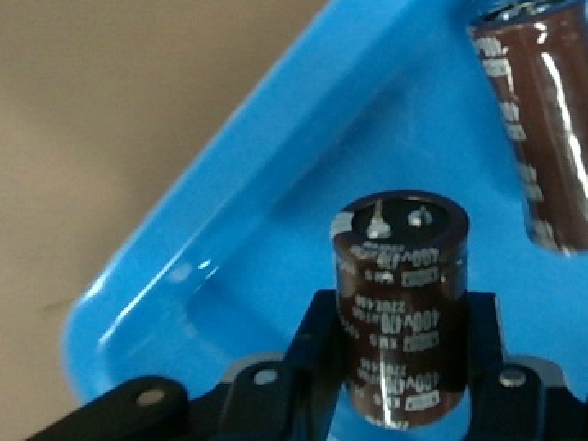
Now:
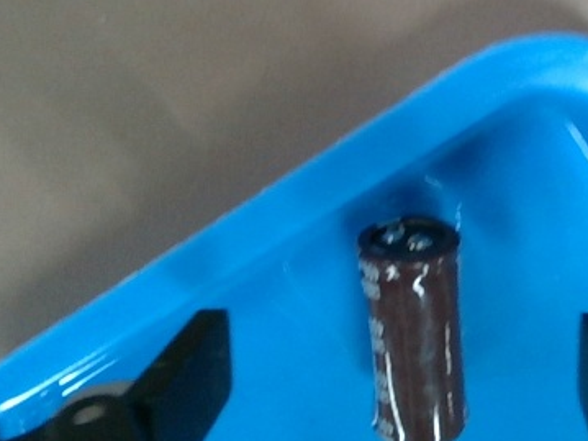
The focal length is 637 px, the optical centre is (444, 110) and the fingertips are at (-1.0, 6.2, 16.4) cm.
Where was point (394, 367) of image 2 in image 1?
[539, 154]
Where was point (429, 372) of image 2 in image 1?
[579, 151]
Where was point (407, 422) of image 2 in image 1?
[565, 215]
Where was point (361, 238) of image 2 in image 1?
[472, 24]
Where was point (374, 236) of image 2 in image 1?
[487, 18]
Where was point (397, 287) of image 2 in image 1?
[523, 53]
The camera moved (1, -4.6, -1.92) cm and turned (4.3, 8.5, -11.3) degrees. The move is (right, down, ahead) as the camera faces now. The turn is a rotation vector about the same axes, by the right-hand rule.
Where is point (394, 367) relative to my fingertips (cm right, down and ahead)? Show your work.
Same point in image 1: (539, 154)
Lens distortion: small
Without the rotation = (539, 154) rotated by (-4.3, -8.5, 11.3) degrees = (430, 210)
Disparity in y = 210 - 367 = -157 px
Pixels from centre = 210 - 110 = 100 px
Depth = (focal length * move down - pixels from centre * move ahead) / disparity = (637 * (-4.6) - 100 * (-1.92)) / (-157) = (-2930.2 - (-192)) / (-157) = -2738.2 / (-157) = 17.4 cm
Right of the camera = (x - centre x) * depth / focal length = (394 - 444) * 17.4 / 637 = -1.4 cm
Down from the camera = (y - centre y) * depth / focal length = (367 - 110) * 17.4 / 637 = 7.0 cm
Offset = (right, down, depth) - fingertips = (-1.4, 7.0, 17.4) - (-1.0, 6.2, 16.4) = (-0.4, 0.8, 1.0) cm
Between the fingers? maybe
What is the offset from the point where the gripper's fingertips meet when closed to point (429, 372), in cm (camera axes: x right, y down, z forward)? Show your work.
Same point in image 1: (579, 151)
Lens distortion: small
Without the rotation = (579, 151) rotated by (-4.3, -8.5, 11.3) degrees = (469, 214)
Disparity in y = 214 - 372 = -158 px
Pixels from centre = 214 - 110 = 104 px
Depth = (focal length * move down - pixels from centre * move ahead) / disparity = (637 * (-4.6) - 104 * (-1.92)) / (-158) = (-2930.2 - (-199.68)) / (-158) = -2730.52 / (-158) = 17.3 cm
Right of the camera = (x - centre x) * depth / focal length = (429 - 444) * 17.3 / 637 = -0.4 cm
Down from the camera = (y - centre y) * depth / focal length = (372 - 110) * 17.3 / 637 = 7.1 cm
Offset = (right, down, depth) - fingertips = (-0.4, 7.1, 17.3) - (-1.0, 6.2, 16.4) = (0.6, 0.9, 0.9) cm
Between the fingers? maybe
